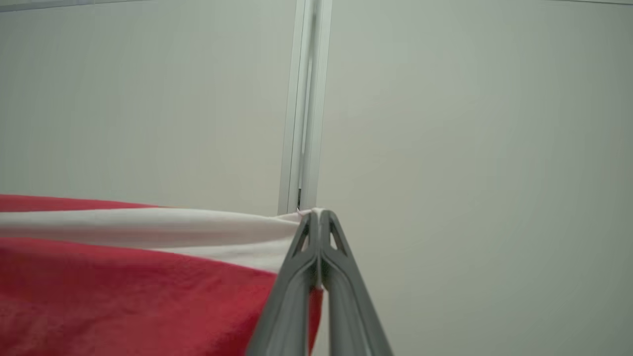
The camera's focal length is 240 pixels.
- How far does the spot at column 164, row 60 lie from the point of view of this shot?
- Approx. 50.3 centimeters
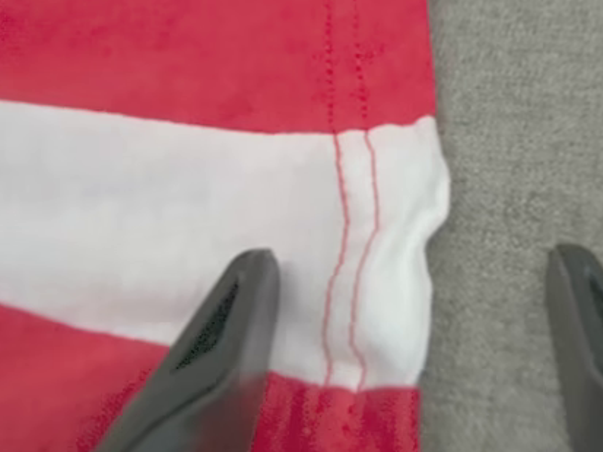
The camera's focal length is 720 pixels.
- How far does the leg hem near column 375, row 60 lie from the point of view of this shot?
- Approx. 12.6 centimeters
